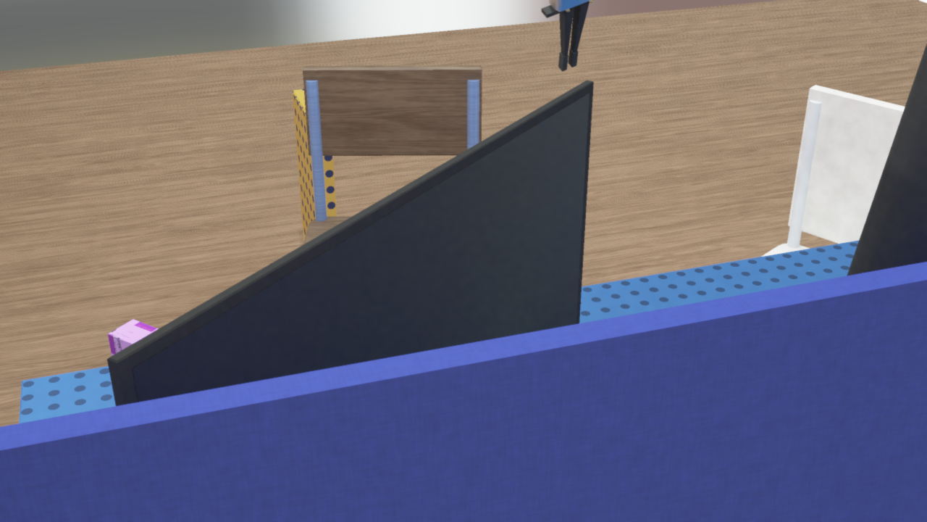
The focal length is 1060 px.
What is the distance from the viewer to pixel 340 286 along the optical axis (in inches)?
29.04

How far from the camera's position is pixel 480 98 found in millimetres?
2521

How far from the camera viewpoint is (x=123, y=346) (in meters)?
1.179

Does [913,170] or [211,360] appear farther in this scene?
[913,170]

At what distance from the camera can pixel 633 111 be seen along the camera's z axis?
15.478ft

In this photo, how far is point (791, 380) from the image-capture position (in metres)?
0.660

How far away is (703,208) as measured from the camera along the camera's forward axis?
3.812 metres

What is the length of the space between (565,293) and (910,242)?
332 mm

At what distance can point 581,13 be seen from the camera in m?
1.335

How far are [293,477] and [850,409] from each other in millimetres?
363

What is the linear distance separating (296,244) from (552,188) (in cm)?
264.8

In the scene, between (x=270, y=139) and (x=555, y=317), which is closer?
(x=555, y=317)

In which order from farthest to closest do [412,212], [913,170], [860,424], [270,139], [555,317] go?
[270,139] > [555,317] > [913,170] > [412,212] > [860,424]

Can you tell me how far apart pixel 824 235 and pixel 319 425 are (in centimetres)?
211.5

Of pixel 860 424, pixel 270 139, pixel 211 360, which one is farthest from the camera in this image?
pixel 270 139

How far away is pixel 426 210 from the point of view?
31.85 inches

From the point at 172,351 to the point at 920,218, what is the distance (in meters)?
0.618

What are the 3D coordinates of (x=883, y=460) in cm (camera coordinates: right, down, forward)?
(28.6, 13.5, 72.3)

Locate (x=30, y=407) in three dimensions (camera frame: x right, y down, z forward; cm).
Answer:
(-55.7, 18.8, 136.7)

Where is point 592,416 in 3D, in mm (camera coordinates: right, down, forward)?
(75, 91, 620)

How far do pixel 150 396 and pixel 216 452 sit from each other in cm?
8.0

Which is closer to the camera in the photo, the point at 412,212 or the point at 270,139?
the point at 412,212

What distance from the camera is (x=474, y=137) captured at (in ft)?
8.375
